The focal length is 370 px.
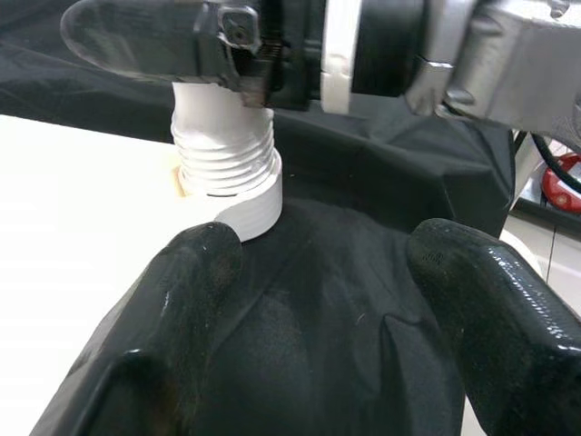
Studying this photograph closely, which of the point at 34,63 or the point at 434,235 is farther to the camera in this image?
the point at 34,63

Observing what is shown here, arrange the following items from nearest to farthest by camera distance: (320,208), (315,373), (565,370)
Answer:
(565,370) → (315,373) → (320,208)

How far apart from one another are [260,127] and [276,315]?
0.10 metres

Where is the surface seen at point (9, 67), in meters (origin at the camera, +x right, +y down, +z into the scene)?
(-0.215, -0.113, 0.276)

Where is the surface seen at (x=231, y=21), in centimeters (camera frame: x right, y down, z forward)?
(-1.7, -5.5, 10.2)

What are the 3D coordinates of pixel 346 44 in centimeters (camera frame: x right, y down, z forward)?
(1.5, -5.1, 10.8)

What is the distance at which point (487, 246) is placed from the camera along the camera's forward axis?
0.07 metres

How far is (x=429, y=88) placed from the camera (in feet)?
0.39

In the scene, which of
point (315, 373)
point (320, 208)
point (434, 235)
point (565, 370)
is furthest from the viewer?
point (320, 208)

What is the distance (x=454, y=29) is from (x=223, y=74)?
0.07m

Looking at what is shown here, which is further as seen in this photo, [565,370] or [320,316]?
[320,316]

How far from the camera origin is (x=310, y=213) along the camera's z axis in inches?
9.48

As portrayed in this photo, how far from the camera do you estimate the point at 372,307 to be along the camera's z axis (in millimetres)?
201

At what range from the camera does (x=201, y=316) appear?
0.07 metres

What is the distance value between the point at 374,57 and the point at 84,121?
22.2cm

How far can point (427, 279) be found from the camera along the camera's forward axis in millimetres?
90

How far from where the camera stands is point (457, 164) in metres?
0.25

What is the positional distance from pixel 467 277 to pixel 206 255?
54 mm

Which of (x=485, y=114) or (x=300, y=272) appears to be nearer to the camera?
(x=485, y=114)

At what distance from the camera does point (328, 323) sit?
7.58 inches

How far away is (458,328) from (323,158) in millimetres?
192

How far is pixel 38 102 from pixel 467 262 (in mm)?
292

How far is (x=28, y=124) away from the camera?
23.3 centimetres
